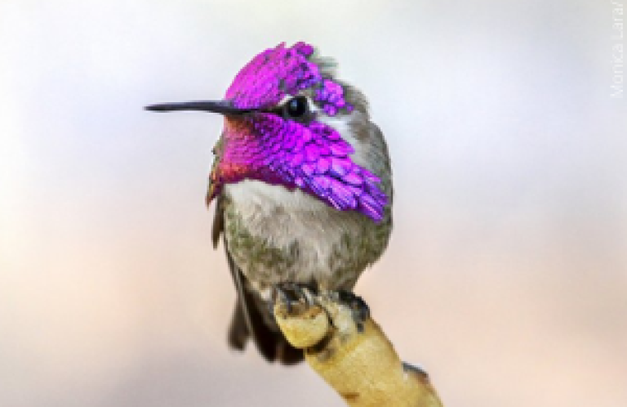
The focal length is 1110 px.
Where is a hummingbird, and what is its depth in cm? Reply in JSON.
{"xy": [293, 186], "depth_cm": 18.2}
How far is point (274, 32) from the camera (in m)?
0.235
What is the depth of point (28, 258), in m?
0.242
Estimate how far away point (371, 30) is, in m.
0.237
